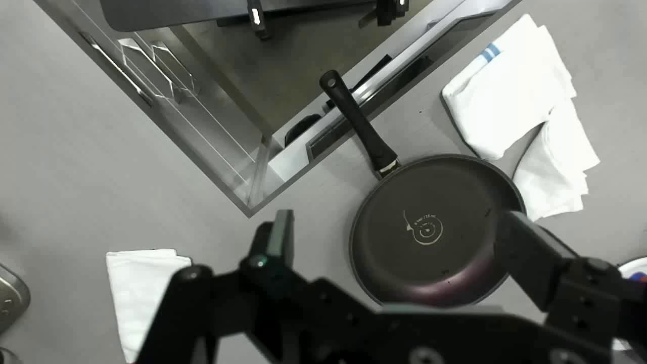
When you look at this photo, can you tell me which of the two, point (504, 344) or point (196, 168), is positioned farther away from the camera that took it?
point (196, 168)

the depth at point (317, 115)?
140.2 cm

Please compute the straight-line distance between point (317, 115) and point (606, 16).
93.5 cm

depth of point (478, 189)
67.4 cm

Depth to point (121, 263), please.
67.7 cm

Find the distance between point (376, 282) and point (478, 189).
25.8 cm

